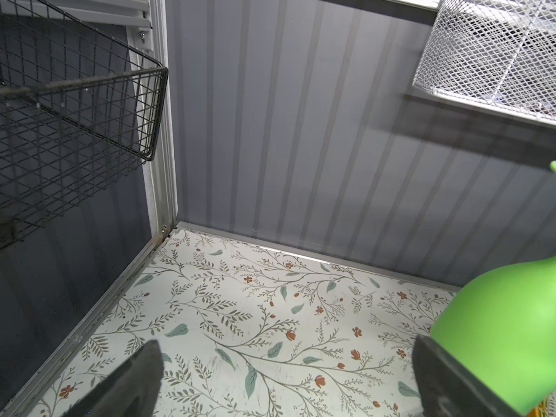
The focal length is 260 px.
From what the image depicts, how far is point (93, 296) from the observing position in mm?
451

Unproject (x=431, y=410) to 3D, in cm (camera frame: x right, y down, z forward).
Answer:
(5.1, 6.2, 8.2)

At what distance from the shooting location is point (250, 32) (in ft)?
1.356

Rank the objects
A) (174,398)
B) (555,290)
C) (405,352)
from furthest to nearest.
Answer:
(405,352) → (174,398) → (555,290)

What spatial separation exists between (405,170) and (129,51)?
1.670 feet

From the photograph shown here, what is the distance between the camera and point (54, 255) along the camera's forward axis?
1.183ft

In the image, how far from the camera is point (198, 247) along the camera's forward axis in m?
0.542

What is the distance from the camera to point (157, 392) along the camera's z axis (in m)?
0.093

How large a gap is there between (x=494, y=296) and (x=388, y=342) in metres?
0.270

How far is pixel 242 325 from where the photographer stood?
1.363 feet

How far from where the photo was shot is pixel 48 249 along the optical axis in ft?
1.151

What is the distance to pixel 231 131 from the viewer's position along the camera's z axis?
502mm

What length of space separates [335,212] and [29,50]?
1.641 ft

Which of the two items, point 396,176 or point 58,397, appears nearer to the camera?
point 58,397

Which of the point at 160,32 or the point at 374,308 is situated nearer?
the point at 160,32

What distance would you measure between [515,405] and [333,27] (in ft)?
1.516

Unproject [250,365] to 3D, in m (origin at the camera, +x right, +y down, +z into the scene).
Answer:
(-0.038, 0.210, 0.369)

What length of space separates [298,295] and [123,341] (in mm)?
280

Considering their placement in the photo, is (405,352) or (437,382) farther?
(405,352)

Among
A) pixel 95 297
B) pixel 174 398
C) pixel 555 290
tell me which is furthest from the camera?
pixel 95 297

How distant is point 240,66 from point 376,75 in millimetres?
229

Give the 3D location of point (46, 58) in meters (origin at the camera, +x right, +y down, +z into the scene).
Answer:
(-0.259, -0.158, 0.296)

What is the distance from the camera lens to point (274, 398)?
1.116 ft
